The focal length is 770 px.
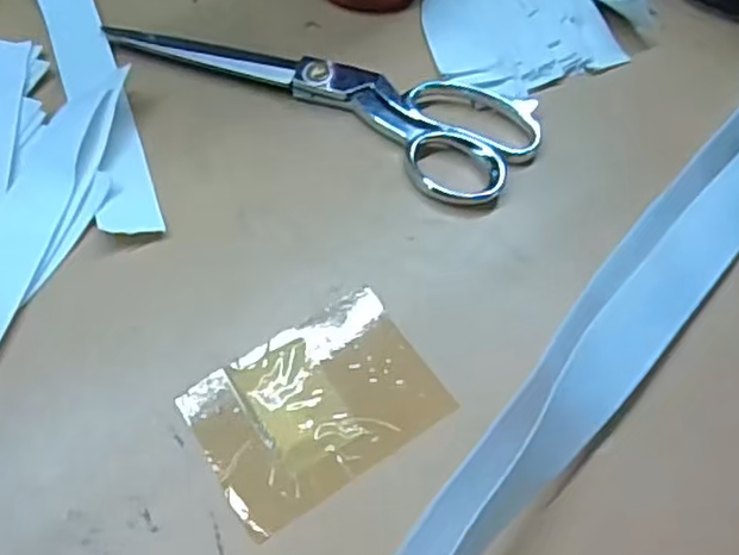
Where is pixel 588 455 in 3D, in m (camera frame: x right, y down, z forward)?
(0.089, 0.073, 0.322)

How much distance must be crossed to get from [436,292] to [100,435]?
16.1cm

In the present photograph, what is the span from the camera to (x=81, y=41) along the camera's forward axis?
42.3 cm

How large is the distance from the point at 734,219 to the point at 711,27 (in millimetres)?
158

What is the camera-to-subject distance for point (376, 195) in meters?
0.389

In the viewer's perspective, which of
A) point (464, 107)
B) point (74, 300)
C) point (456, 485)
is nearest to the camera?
point (456, 485)

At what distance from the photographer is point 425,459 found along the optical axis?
31.9 cm

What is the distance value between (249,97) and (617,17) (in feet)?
0.733

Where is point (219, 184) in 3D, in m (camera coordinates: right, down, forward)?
(-0.076, -0.047, 0.385)

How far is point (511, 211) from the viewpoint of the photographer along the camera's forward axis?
1.265 ft

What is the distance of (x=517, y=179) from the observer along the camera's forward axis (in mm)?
399

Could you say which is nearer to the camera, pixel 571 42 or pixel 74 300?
pixel 74 300

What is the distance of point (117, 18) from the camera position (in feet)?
1.456

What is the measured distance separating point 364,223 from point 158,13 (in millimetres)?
193

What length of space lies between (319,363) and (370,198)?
0.312 feet

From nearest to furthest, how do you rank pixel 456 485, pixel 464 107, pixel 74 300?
pixel 456 485
pixel 74 300
pixel 464 107

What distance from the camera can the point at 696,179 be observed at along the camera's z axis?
391mm

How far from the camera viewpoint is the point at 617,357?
1.087ft

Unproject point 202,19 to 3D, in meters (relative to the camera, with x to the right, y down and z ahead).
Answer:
(-0.099, -0.153, 0.453)

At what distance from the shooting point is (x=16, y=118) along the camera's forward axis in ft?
1.272

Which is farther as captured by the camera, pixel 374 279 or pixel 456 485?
pixel 374 279

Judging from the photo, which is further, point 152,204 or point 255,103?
point 255,103

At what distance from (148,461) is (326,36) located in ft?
0.868
